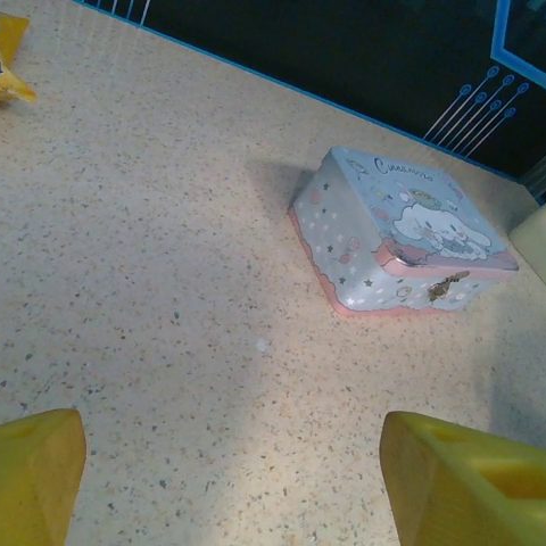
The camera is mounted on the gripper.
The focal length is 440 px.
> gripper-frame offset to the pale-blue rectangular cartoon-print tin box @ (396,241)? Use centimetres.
right 12.2, down 5.6, forward 23.8
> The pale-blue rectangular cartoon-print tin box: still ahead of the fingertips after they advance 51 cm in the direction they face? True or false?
False.
